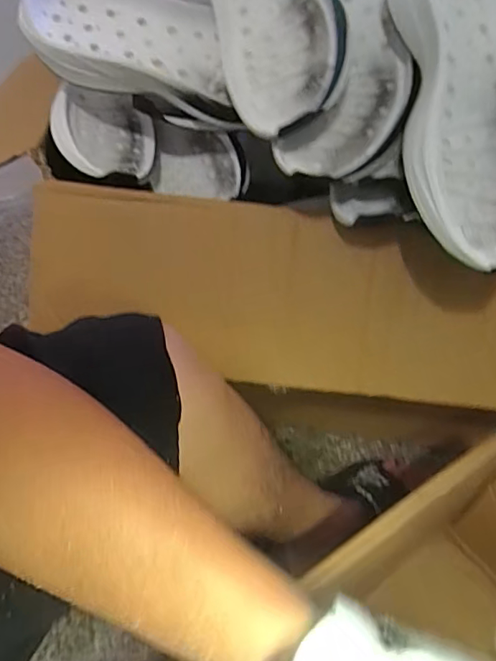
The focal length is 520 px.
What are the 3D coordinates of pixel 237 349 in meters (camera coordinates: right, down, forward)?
(-0.010, 0.018, 0.539)

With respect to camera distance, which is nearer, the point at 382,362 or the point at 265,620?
the point at 265,620

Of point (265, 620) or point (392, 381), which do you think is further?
point (392, 381)

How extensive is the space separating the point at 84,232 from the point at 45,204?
0.155 feet

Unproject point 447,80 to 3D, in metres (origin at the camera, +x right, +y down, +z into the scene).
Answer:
(0.160, -0.201, 0.402)

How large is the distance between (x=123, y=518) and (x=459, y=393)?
36.7 cm

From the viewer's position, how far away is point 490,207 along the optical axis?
39.6cm

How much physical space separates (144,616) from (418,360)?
348 millimetres

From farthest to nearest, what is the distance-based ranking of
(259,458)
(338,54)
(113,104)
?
(113,104)
(259,458)
(338,54)

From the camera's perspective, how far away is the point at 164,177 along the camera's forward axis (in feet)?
1.977

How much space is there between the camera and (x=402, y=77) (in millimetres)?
448

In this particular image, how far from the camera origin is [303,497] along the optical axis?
594mm

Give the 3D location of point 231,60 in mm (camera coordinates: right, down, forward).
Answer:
(-15, -256, 471)

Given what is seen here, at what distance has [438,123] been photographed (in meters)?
0.398

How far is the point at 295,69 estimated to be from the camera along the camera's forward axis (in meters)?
0.438

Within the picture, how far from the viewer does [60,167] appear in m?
0.508

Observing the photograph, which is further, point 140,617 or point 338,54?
point 338,54

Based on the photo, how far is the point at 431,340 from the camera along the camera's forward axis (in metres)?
0.503

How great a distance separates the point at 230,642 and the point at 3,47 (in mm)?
594

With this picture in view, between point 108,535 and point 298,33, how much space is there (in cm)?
42.4

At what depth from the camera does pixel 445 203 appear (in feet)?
1.260

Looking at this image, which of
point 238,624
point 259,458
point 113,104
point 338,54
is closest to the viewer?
point 238,624

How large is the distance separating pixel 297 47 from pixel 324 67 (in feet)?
0.132
